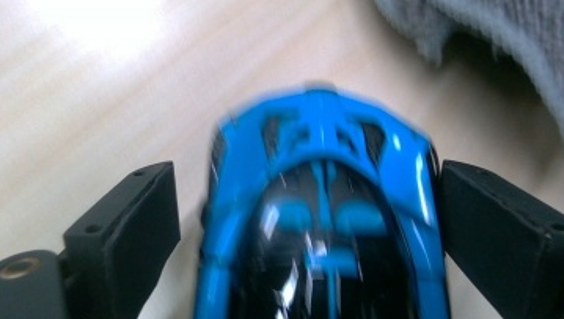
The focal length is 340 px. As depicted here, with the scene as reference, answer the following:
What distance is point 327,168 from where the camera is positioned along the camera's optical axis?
7.9 cm

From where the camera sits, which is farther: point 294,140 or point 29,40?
point 29,40

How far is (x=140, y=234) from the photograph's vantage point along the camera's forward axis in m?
0.07

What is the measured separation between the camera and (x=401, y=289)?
7.1cm

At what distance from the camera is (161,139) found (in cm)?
12.5

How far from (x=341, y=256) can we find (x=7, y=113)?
0.14 meters

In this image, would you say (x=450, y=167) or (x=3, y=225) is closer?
(x=450, y=167)

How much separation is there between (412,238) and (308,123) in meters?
0.04

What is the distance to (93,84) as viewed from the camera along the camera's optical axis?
0.441 feet

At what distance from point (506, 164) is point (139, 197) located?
126 mm

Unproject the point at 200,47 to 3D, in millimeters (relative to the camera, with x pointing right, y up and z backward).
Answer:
(-35, 47, -144)

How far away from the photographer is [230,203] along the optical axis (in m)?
0.08

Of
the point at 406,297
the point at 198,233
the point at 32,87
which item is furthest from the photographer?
the point at 32,87

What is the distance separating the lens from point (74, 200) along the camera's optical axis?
0.11m

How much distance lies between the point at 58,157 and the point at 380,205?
112mm

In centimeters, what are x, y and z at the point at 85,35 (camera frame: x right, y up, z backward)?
(-8.5, 5.4, -14.4)

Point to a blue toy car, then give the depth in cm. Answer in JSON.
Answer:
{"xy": [325, 230], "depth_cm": 7.5}

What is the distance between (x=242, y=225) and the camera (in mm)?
75
